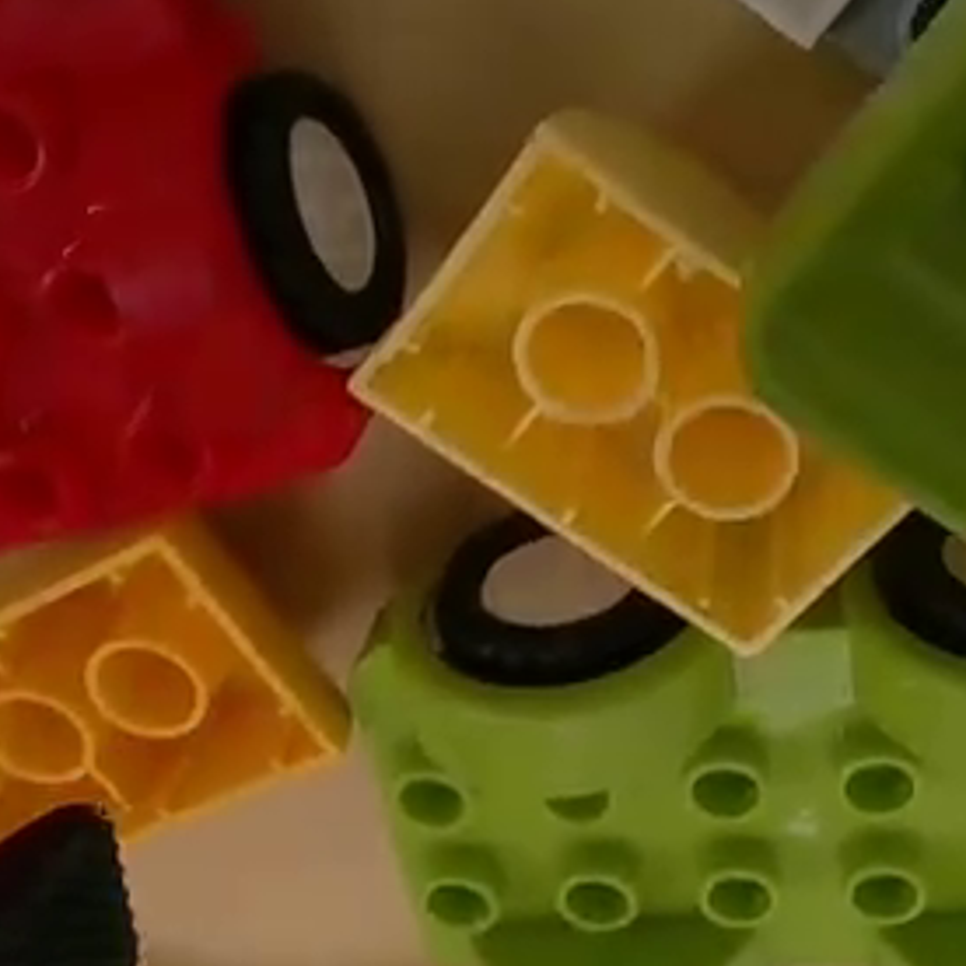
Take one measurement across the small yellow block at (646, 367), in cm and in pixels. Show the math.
Real size ≈ 4.6 cm
Edge pixels: (466, 234), (877, 537)
Apparent size = √((877 − 466)² + (537 − 234)²) = 511 px
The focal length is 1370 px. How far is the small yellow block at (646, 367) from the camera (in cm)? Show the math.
Depth = focal length × real size ÷ apparent size = 1370 × 4.6 ÷ 511 = 12.3 cm
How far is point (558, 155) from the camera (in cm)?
11.6
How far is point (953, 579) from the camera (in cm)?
13.9
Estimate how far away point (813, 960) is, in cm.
15.9
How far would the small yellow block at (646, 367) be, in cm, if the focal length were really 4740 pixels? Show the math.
Depth = focal length × real size ÷ apparent size = 4740 × 4.6 ÷ 511 = 42.7 cm
